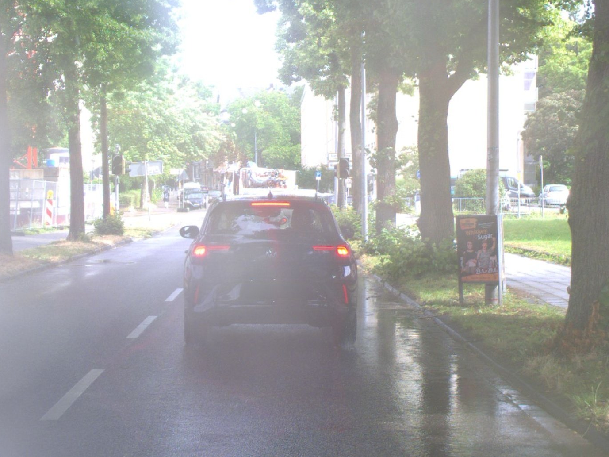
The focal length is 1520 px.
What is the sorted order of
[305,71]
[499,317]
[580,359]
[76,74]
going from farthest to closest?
[305,71], [76,74], [499,317], [580,359]

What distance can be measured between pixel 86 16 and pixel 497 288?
2511 cm

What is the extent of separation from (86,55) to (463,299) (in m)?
22.7

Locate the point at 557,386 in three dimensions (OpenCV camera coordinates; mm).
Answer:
(1955, 1215, 11758)

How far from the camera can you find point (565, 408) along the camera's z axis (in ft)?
35.7

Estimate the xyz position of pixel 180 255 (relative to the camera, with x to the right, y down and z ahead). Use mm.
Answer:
(-1206, 259, 14698)

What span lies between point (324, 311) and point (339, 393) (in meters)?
2.38

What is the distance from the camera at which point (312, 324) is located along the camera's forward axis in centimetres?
1465

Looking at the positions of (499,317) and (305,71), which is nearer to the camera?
(499,317)

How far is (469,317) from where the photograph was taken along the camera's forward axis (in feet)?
61.2

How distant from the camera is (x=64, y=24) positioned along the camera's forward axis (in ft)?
138

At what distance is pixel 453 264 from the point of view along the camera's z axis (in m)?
24.8

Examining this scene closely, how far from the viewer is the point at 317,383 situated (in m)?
12.9

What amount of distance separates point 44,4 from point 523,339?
28366 mm

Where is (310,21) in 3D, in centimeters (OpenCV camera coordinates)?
(21, -675, 4975)

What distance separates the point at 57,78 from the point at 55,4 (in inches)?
91.2

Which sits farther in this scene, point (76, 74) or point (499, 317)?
point (76, 74)

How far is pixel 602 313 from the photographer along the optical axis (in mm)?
12570

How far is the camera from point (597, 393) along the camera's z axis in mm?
11011

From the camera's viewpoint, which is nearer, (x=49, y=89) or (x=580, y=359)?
(x=580, y=359)

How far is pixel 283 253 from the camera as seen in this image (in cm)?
1471

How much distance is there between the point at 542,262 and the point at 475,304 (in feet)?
48.2

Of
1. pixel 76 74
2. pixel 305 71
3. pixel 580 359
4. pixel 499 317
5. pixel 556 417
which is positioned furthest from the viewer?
pixel 305 71
